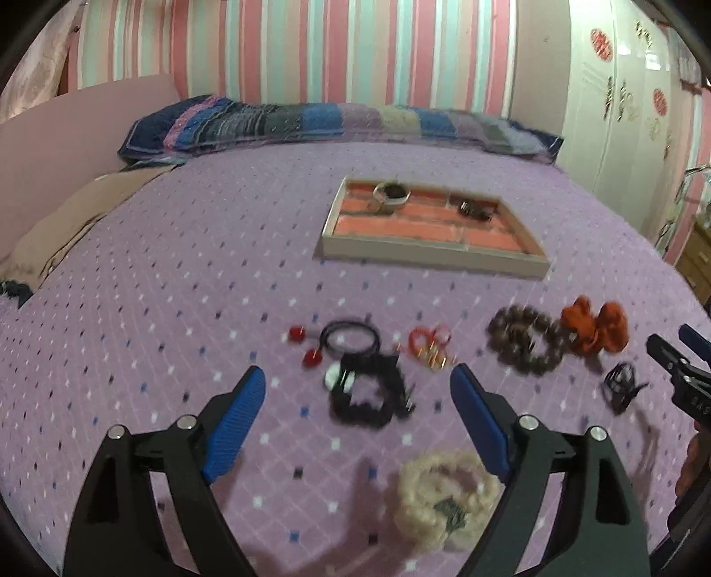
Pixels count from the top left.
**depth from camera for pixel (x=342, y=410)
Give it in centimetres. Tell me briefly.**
I'd estimate 19 cm.

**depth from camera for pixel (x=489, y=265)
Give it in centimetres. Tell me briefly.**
I'd estimate 34 cm.

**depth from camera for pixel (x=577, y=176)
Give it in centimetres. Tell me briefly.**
I'd estimate 109 cm.

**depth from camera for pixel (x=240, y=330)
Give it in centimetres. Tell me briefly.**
I'd estimate 25 cm.

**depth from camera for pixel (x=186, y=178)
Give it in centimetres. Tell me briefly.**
I'd estimate 68 cm.

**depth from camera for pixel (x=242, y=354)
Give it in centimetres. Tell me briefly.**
I'd estimate 23 cm.

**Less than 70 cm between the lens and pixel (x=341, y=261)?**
Yes

